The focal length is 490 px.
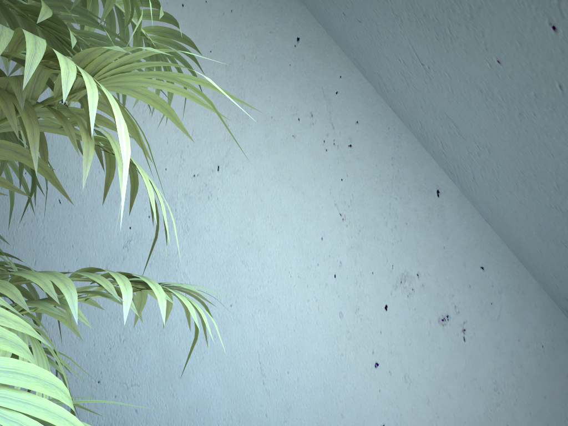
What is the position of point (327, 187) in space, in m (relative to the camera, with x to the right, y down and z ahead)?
(0.13, -0.08, 1.45)

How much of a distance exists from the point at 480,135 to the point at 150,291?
2.94 feet

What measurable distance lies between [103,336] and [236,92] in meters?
0.80

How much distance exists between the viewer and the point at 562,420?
1.44 metres

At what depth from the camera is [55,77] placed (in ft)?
1.74

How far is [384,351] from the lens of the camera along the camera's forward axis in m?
1.42

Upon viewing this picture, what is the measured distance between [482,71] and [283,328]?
85cm

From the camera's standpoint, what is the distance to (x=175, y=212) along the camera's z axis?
1420 millimetres

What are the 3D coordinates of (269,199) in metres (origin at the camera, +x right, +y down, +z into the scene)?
(-0.04, -0.04, 1.44)

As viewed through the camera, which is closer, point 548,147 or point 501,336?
point 548,147

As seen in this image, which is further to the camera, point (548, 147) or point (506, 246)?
point (506, 246)

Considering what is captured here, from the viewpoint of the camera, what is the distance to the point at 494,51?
91 centimetres

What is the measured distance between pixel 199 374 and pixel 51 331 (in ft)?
1.42

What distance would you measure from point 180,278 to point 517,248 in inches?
38.2

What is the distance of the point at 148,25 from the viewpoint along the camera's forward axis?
145 cm

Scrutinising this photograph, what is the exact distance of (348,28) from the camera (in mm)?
1339

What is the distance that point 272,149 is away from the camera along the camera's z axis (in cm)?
145

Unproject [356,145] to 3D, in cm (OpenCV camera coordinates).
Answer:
(22, -20, 146)

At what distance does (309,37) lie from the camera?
4.83 feet

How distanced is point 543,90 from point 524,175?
0.29 metres
